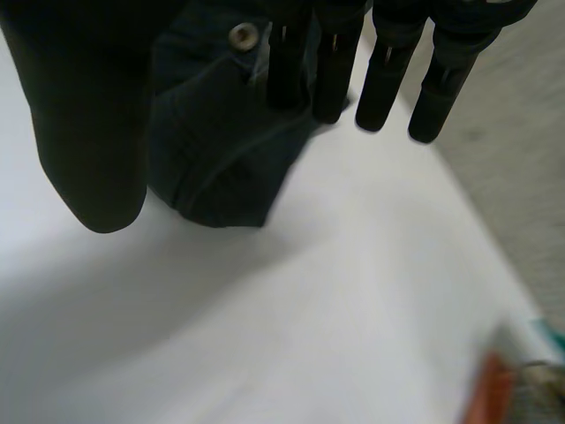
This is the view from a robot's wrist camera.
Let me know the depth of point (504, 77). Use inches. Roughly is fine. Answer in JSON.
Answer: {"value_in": 22}
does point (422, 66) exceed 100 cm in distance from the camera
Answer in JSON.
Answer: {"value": false}
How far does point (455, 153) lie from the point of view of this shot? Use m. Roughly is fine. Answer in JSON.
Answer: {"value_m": 0.64}
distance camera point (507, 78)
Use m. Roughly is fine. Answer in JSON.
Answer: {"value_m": 0.57}
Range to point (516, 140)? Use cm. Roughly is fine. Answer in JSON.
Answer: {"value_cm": 57}
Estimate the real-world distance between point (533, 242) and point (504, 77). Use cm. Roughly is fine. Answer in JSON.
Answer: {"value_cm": 28}
